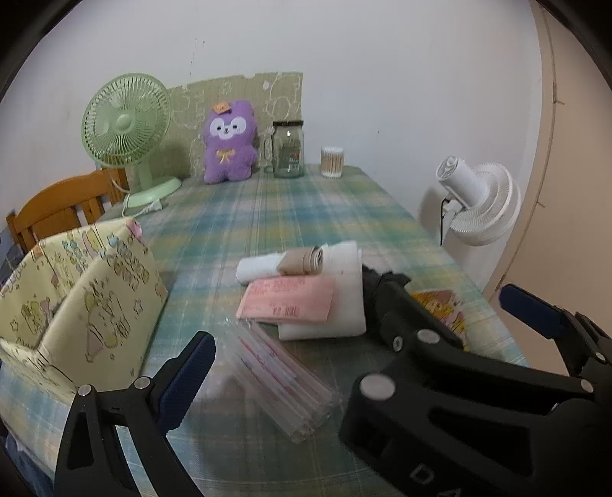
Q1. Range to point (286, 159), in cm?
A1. 50.7 centimeters

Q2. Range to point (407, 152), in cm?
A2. 63.7 centimeters

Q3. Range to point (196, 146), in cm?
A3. 54.6 centimeters

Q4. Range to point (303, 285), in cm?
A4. 18.9 centimeters

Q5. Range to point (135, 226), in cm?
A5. 16.4 centimeters

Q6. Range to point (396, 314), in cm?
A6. 8.5 centimeters

